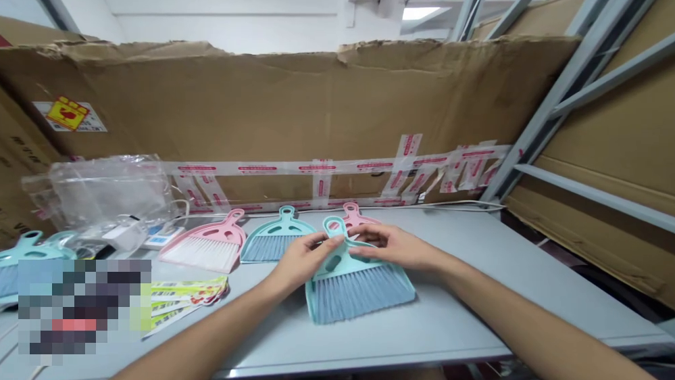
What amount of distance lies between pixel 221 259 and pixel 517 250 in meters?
0.631

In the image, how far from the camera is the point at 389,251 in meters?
0.350

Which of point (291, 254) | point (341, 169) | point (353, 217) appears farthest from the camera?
point (353, 217)

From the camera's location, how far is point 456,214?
623mm

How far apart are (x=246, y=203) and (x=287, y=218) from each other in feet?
0.452

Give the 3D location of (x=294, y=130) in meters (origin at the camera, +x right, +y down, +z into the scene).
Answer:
(-0.088, -0.157, 0.415)

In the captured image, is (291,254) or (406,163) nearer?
(291,254)

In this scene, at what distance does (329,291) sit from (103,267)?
39.5cm

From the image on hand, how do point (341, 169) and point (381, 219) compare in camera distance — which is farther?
point (381, 219)

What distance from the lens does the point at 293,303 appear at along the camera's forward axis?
0.354 metres

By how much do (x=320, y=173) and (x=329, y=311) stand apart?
0.334 meters

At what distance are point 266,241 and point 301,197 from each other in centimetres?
17.2

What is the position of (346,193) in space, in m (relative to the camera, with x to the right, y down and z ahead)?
(0.021, 0.013, 0.583)

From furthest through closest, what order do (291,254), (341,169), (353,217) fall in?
(353,217), (341,169), (291,254)

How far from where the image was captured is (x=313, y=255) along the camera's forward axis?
32.5 centimetres

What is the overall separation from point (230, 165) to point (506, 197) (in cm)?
73.4

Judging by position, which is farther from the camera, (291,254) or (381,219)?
(381,219)

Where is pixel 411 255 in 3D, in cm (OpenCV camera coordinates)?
(11.0, 13.1, 34.5)

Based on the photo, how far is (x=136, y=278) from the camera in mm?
379

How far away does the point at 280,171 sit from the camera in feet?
1.544

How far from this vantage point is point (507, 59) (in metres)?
0.402

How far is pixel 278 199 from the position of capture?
0.570 metres

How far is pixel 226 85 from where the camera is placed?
0.339m
